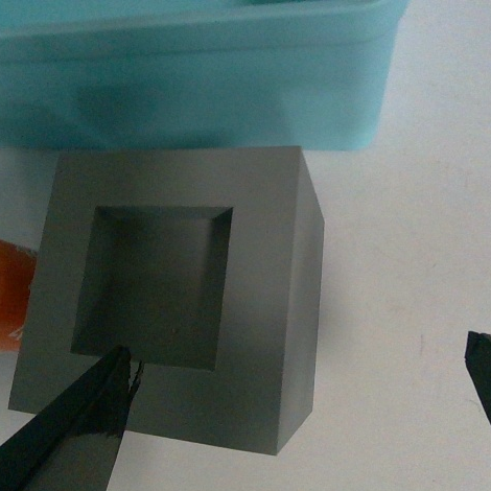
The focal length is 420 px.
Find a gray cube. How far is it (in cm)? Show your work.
Pixel: (181, 256)
Edge pixels: (155, 433), (205, 150)
Size in pixels = √((205 − 155)² + (433 − 150)²) = 287 px
True size ≈ 8.9 cm
Distance from the camera = focal length × true size / size in pixels = 420 × 8.9 / 287 = 13.0 cm
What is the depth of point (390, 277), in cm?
19.3
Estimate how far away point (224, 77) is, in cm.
15.0
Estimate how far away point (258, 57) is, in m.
0.136
